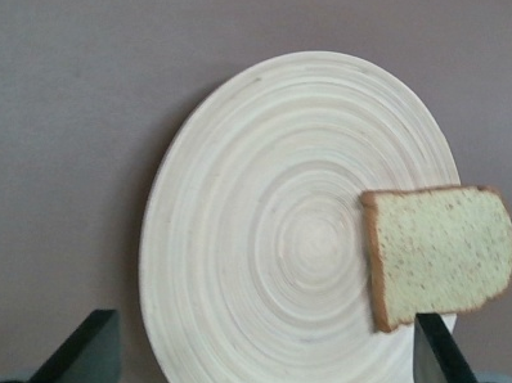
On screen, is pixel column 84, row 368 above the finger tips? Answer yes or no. No.
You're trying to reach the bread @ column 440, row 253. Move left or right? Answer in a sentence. For alignment with the bread @ column 440, row 253, the direction of travel is right.
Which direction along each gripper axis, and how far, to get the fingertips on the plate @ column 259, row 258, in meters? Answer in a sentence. The gripper should go 0.020 m to the left, 0.047 m down and 0.198 m forward.
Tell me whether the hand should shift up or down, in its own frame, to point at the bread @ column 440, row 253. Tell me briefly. Move the gripper down.
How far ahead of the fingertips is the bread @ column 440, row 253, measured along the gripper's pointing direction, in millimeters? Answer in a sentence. Projected onto the approach axis, the distance from the fingertips to the bread @ column 440, row 253 comes to 258 mm.
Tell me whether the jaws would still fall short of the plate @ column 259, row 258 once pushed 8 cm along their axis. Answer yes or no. yes
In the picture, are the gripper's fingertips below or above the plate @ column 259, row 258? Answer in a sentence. The gripper's fingertips appear below the plate @ column 259, row 258 in the picture.
